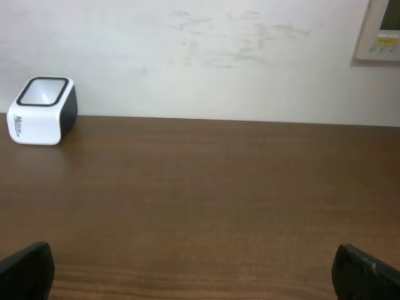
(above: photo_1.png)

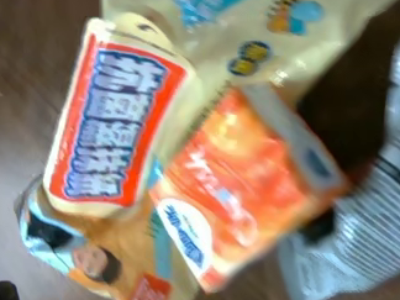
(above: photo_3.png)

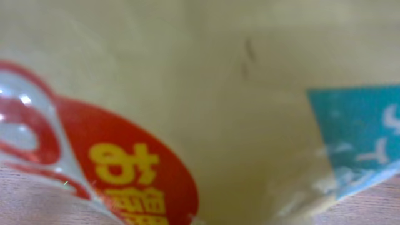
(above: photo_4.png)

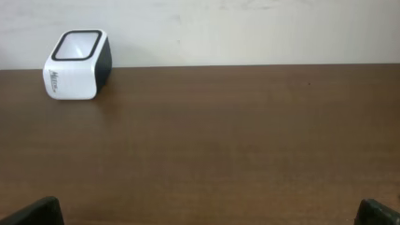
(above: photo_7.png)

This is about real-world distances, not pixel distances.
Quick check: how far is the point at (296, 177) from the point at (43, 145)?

around 13.2 in

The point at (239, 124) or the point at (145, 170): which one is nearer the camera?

the point at (145, 170)

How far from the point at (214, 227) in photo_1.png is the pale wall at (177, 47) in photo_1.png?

around 14.5 in

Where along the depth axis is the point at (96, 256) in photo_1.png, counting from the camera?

around 11.7 in

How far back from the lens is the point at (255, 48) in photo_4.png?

around 5.0 in

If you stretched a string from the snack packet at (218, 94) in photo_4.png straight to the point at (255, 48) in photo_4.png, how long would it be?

around 1.4 in

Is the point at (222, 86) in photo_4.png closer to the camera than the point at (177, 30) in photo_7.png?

yes

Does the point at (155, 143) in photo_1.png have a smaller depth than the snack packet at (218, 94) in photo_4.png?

no

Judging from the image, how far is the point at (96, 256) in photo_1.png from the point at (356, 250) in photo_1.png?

around 10.8 in

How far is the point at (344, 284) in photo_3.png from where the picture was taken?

around 6.3 in

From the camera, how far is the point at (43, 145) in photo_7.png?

around 16.6 in

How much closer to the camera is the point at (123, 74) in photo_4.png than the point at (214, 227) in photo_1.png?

8.5 in

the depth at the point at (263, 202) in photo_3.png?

around 5.4 in

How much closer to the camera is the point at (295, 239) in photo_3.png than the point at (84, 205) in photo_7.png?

6.5 in

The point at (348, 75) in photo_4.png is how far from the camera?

around 5.1 in

